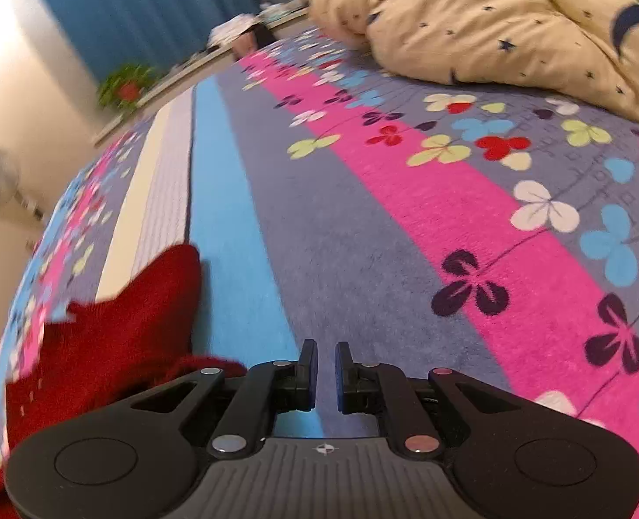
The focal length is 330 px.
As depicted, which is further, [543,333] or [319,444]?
[543,333]

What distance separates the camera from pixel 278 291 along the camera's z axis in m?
0.29

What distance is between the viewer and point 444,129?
0.37 metres

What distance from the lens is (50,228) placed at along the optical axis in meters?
0.91

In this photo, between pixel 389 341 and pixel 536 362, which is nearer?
pixel 536 362

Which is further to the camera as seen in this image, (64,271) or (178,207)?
(64,271)

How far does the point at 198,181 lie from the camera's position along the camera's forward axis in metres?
0.53

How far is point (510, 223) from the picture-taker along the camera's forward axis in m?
0.25

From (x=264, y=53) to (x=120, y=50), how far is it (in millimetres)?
1553

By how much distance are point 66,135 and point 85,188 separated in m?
1.02

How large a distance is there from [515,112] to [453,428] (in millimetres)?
428

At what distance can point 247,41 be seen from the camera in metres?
1.53

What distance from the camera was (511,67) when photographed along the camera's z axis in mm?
339

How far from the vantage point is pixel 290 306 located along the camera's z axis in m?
0.28

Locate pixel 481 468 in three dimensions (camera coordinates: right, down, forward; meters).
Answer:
(0.029, 0.037, 0.045)

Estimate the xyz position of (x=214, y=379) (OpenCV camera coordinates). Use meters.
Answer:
(-0.029, 0.033, 0.083)

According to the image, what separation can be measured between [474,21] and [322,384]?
1.595 ft

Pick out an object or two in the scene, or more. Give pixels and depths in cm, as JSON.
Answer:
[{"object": "potted plant", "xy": [126, 86], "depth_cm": 160.0}, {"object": "beige star-print duvet", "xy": [505, 32], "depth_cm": 31.1}, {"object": "blanket", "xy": [417, 206], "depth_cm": 29.8}]
